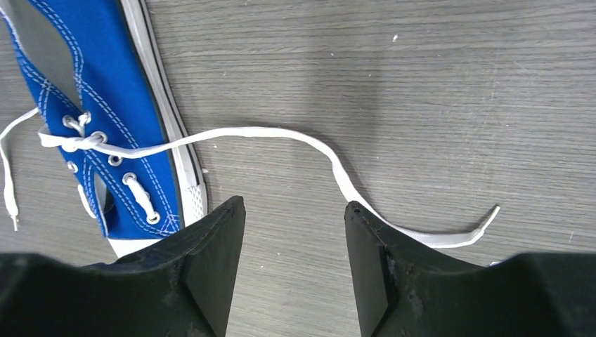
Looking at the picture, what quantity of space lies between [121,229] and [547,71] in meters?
0.30

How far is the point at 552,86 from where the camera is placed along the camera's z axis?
160 mm

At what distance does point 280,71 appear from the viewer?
0.20 m

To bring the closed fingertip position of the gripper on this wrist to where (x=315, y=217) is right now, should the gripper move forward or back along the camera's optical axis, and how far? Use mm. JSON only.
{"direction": "forward", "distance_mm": 82}

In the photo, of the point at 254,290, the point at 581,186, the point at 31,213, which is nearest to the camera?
the point at 581,186

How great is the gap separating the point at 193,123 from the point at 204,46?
5.8cm

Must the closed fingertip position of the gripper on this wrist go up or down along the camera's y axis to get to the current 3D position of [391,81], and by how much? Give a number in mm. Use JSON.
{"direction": "up", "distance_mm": 70}

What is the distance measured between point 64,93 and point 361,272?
21.4 cm

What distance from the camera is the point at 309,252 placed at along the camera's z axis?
245mm

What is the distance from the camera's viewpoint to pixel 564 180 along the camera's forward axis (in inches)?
6.86

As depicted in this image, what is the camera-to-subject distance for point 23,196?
33.0cm

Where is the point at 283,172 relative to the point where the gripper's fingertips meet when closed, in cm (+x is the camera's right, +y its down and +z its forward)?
(-0.9, -1.5, 7.6)

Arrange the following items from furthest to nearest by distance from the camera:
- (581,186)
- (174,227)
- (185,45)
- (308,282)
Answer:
(308,282), (174,227), (185,45), (581,186)

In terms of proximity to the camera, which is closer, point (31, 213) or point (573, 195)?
point (573, 195)

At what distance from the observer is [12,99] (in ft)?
0.92

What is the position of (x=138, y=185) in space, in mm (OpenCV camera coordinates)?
(-118, 12, 221)

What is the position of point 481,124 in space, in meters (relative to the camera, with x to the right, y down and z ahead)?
(0.106, -0.026, 0.176)

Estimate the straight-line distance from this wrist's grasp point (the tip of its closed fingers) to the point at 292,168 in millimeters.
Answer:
75

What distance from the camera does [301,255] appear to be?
0.817ft

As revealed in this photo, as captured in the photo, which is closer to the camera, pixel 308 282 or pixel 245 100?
pixel 245 100

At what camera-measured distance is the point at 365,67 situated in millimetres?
184

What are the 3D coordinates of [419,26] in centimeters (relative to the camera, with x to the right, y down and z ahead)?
(6.6, -8.0, 16.8)

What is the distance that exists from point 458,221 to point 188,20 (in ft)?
0.74

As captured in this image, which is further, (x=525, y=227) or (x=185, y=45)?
(x=185, y=45)

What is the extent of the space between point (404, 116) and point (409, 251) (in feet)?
0.41

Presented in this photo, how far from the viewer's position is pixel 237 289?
0.28 meters

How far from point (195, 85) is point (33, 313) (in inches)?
8.11
